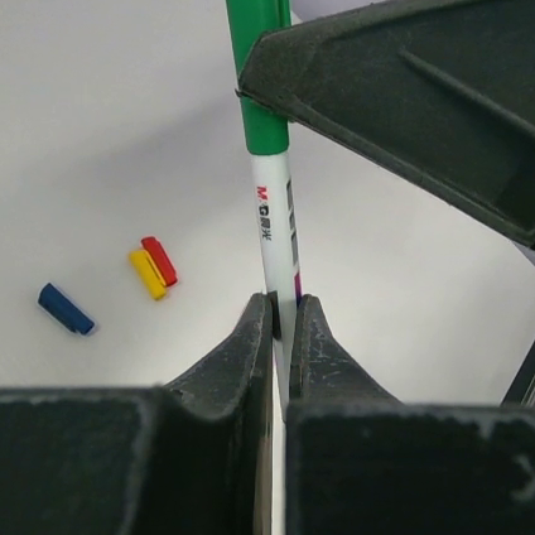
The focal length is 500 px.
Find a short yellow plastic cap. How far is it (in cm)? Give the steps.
Pixel: (146, 273)
Opposite edges: (134, 250), (163, 297)
Size in the image = √((163 - 134)² + (297 - 250)²) = 55 px
True size ≈ 4.3 cm
Depth = focal length · true size / size in the image = 500 · 4.3 / 55 = 39.1 cm
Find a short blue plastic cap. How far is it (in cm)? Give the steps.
Pixel: (67, 309)
Opposite edges: (41, 291), (89, 332)
Size in the image = √((89 - 41)² + (332 - 291)²) = 63 px
True size ≈ 4.2 cm
Depth = focal length · true size / size in the image = 500 · 4.2 / 63 = 33.3 cm
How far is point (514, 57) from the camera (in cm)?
11.1
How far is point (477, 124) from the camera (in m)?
0.115
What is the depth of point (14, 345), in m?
0.313
